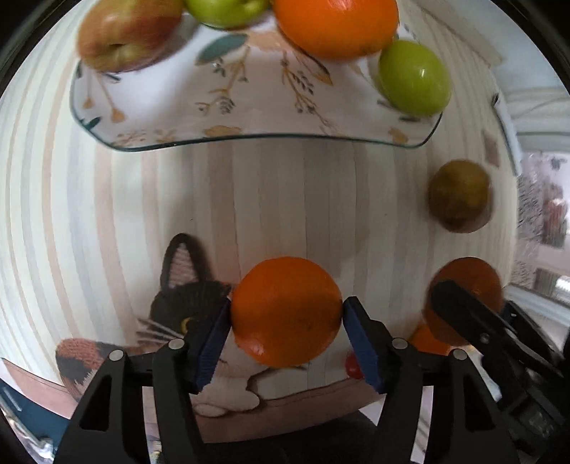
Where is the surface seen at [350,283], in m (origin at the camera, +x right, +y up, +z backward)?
(0.050, -0.038, -0.157)

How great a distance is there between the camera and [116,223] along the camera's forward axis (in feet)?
0.359

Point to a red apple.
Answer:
(123, 35)

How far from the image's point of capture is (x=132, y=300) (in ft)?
0.386

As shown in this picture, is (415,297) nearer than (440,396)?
No

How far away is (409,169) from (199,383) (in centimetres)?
19.7

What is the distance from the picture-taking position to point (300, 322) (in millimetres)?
91

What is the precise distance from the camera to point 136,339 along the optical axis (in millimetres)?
121

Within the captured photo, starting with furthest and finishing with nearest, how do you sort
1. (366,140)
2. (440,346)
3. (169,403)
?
(440,346), (366,140), (169,403)

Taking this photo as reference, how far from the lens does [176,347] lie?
0.219ft

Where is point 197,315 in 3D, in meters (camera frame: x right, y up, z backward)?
(-0.059, -0.055, -0.131)

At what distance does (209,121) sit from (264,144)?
0.037 meters

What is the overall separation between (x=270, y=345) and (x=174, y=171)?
109 mm

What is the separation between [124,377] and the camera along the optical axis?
0.047 meters

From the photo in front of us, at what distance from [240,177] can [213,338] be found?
0.295 ft

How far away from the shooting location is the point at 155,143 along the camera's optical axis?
0.103 metres

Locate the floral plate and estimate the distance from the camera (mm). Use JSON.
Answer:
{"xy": [248, 106], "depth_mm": 115}

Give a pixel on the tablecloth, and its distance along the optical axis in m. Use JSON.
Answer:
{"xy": [267, 199], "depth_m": 0.133}

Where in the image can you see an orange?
(337, 24)

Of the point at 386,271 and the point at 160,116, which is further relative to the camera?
the point at 386,271

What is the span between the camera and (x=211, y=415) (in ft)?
0.471
